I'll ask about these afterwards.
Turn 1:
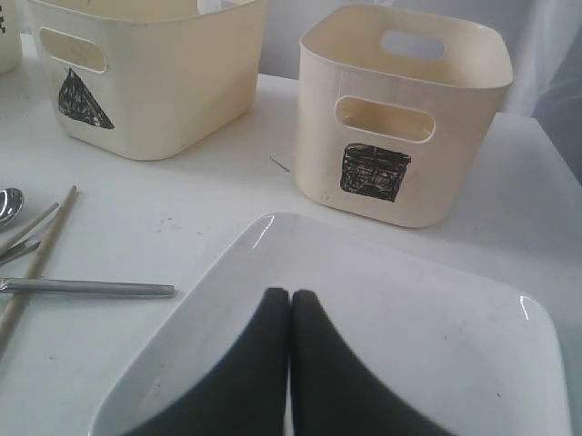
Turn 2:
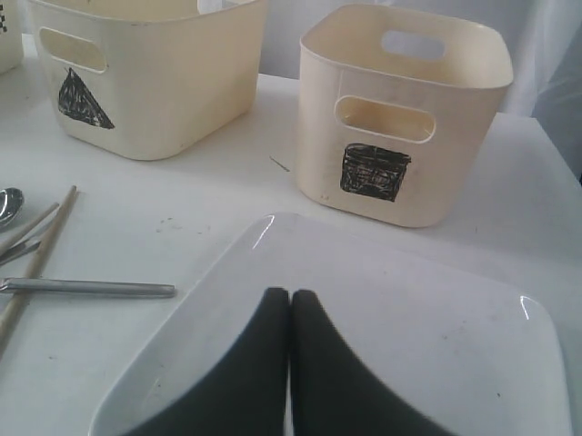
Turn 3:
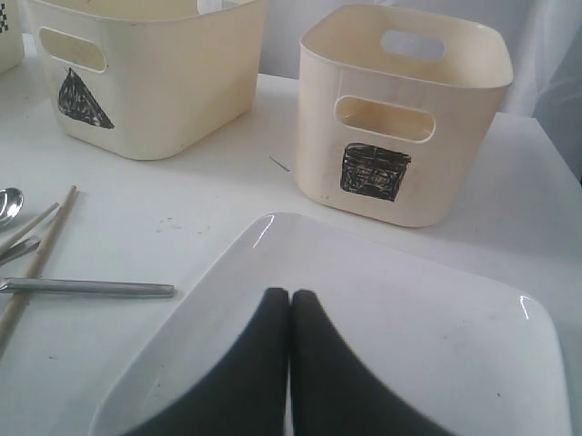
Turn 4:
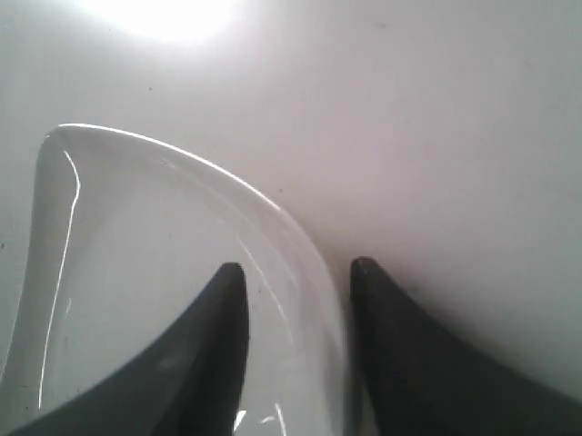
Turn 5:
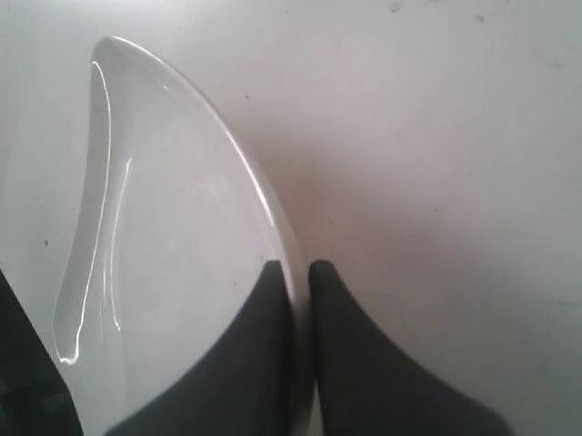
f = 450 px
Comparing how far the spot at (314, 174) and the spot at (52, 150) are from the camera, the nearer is the spot at (314, 174).
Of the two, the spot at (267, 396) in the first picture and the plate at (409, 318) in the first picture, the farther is the plate at (409, 318) in the first picture.
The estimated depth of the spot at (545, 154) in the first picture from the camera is 597 mm.
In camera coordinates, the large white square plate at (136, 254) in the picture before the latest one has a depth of 174 mm.
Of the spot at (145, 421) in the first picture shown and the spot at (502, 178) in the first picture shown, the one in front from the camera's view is the spot at (145, 421) in the first picture shown.
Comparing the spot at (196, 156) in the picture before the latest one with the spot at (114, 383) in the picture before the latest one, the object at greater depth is the spot at (196, 156) in the picture before the latest one.
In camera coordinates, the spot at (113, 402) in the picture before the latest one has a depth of 65 mm.
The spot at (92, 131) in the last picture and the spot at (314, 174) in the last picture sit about 185 mm from each other.
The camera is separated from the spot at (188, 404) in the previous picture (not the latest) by 69 mm.
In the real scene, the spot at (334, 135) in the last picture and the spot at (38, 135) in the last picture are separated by 271 mm, point to point.
